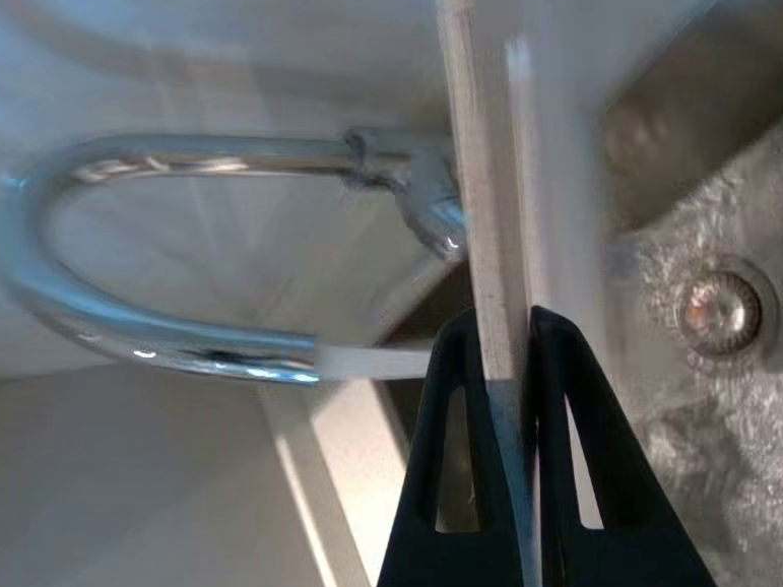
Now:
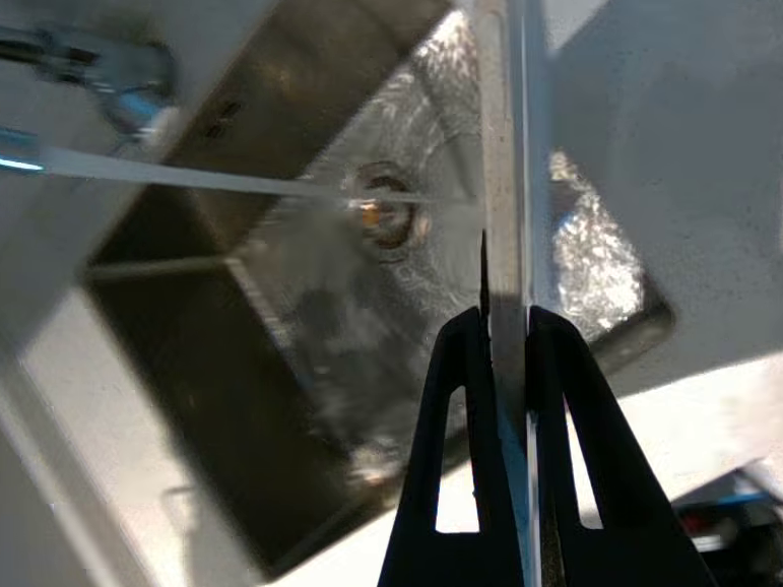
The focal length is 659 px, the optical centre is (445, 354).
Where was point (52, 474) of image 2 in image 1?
[324, 538]
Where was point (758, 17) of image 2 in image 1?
out of view
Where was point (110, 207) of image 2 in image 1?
[405, 296]
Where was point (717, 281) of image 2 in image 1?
out of view
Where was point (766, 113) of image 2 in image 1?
out of view
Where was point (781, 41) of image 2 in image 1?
out of view
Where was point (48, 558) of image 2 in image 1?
out of view
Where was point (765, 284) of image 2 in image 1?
out of view
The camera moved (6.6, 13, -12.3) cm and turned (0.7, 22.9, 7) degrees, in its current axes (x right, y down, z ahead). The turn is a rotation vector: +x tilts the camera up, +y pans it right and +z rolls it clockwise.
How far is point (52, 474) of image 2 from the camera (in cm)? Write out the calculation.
Match in image 1: (324, 538)
Lens distortion: small
With the camera's turn undone = (324, 538) rotated by (-0.7, -22.9, -7) degrees = (42, 612)
Parallax in y = 612 - 474 = 138 px
Pixels from centre = 612 - 354 = 258 px
Depth = (focal length × move down - pixels from centre × move ahead) / parallax = (659 × 13 - 258 × (-12.3)) / 138 = (8567 - (-3173.4)) / 138 = 11740.4 / 138 = 85.1 cm
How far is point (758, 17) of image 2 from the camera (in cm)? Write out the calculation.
Match in image 1: out of view, so can't triangulate
Depth ≈ 39.3 cm
